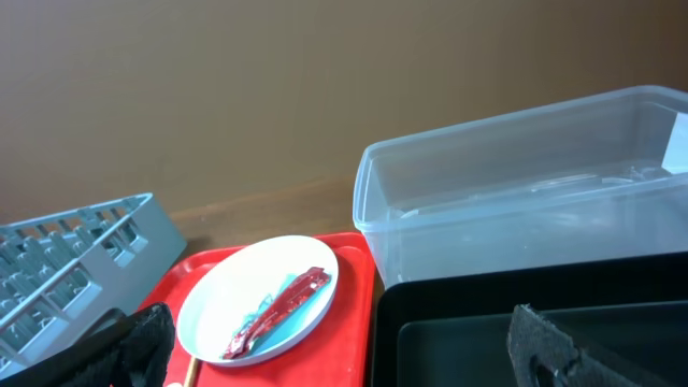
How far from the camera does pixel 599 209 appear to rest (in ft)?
0.809

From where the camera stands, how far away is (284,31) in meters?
0.533

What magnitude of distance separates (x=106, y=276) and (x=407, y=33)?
0.526 metres

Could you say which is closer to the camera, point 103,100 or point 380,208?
point 380,208

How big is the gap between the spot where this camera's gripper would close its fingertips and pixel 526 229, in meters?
0.221

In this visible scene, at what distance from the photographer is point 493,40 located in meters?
0.511

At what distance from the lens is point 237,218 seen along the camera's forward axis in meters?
0.612

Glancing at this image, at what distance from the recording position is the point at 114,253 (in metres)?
0.457

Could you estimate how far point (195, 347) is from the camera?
13.94 inches

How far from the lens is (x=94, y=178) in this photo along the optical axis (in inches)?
27.79

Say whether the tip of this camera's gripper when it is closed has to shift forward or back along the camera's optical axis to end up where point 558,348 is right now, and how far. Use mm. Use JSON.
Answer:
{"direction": "back", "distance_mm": 21}

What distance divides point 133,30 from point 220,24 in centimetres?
14.7

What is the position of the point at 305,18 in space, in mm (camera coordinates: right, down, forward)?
(-53, -261, 521)

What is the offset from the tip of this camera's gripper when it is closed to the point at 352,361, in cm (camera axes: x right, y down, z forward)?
(1.0, 11.1, 20.4)

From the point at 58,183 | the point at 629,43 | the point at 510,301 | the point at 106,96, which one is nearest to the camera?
the point at 510,301

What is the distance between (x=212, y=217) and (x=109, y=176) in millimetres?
252

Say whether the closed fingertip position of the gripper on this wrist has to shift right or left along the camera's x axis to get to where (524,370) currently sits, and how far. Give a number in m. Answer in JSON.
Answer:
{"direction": "right", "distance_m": 0.046}

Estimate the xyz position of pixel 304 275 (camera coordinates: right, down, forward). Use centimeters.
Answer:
(-4.0, 9.2, 38.6)

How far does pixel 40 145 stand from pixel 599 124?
92.7 centimetres

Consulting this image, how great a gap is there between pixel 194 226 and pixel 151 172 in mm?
157

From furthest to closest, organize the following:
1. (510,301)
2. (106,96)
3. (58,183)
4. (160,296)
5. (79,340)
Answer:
(58,183) > (106,96) > (160,296) > (79,340) > (510,301)

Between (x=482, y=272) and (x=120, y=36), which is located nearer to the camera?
(x=482, y=272)

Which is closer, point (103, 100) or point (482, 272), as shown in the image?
point (482, 272)

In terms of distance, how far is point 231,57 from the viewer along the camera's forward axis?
559mm

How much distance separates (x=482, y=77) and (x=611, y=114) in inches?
7.89

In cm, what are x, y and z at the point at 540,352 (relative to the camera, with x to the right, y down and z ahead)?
(4.6, 3.7, 8.0)

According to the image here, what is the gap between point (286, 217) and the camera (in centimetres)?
55.8
